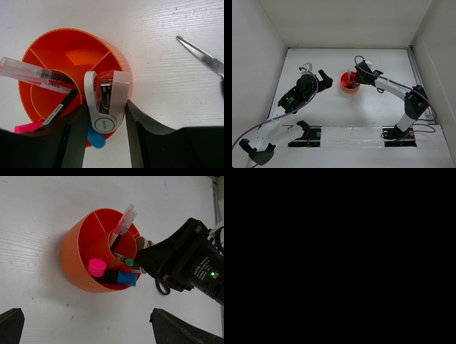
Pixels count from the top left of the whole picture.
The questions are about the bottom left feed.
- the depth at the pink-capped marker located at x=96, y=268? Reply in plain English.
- The camera is 12.5 inches from the pink-capped marker located at x=96, y=268.
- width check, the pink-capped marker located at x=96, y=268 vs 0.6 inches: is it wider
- Yes.
